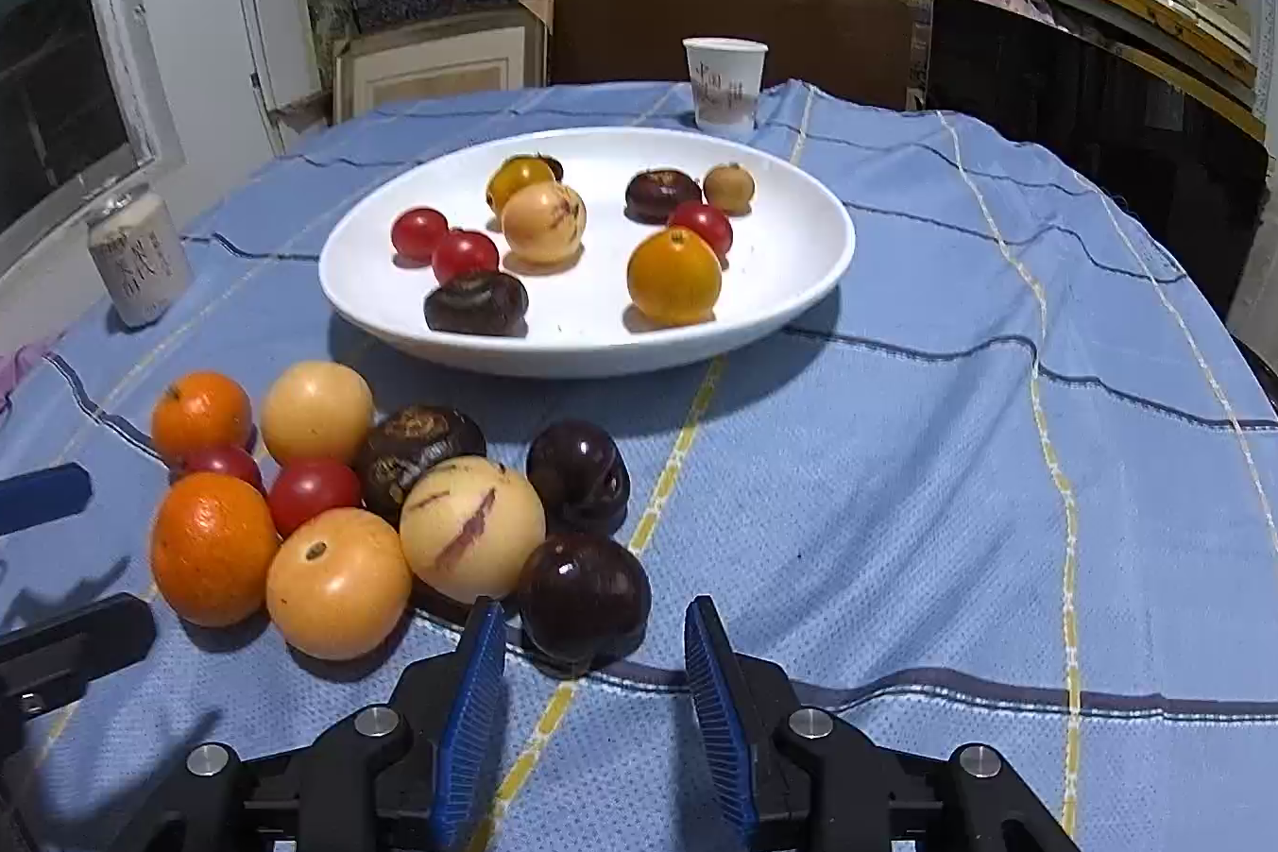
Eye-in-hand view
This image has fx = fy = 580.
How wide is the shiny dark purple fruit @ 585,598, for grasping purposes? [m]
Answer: 0.033 m
